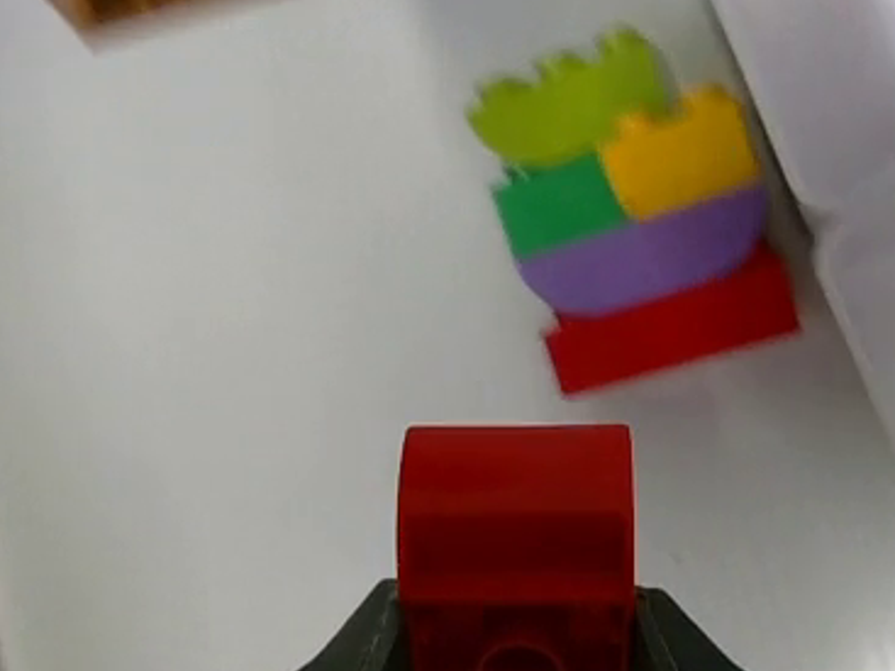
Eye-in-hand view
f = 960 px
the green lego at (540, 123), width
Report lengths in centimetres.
2.4cm or so.
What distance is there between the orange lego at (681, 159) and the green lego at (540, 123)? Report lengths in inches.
~1.5in
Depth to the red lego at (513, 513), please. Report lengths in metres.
0.123m or so.
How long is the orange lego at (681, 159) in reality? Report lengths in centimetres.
It comes to about 3.2cm.
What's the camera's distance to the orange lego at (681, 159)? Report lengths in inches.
Estimated at 8.5in.
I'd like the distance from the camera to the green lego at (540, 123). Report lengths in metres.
It's 0.231m away.
